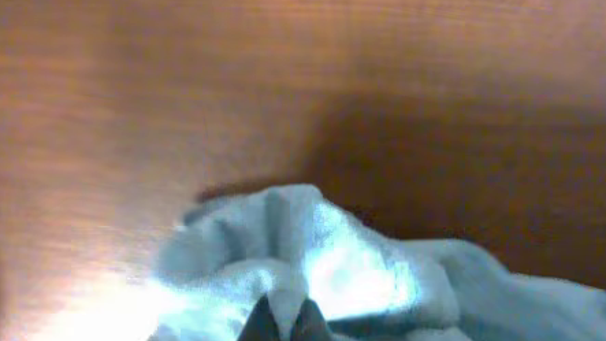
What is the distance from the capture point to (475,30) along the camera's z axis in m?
0.151

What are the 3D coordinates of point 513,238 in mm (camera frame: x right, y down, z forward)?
(78, 25, 166)

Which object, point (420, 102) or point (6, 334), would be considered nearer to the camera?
point (420, 102)

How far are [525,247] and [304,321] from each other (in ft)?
0.388

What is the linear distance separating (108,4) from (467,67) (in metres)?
0.136

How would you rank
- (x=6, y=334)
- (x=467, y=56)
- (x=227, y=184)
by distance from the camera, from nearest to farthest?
1. (x=467, y=56)
2. (x=227, y=184)
3. (x=6, y=334)

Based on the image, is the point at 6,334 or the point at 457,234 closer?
the point at 457,234

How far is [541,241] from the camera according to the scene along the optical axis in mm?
165

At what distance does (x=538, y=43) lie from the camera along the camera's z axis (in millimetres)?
149

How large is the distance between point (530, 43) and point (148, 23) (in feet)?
0.450

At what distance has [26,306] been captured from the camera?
0.684ft

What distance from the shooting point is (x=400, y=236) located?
0.172 metres

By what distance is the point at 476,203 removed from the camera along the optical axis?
0.541 feet

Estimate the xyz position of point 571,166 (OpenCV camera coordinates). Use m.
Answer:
(0.094, -0.001, 0.157)

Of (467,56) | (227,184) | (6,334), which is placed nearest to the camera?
(467,56)

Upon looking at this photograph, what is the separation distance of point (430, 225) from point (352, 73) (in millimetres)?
64

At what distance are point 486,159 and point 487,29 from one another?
4.5 cm

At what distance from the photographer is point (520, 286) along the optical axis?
0.511 ft

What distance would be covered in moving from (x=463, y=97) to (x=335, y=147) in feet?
0.158

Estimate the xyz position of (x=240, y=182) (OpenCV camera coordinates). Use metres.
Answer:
(-0.025, 0.005, 0.177)

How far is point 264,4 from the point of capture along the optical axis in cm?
16.0

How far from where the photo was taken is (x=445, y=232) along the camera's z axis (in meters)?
0.169
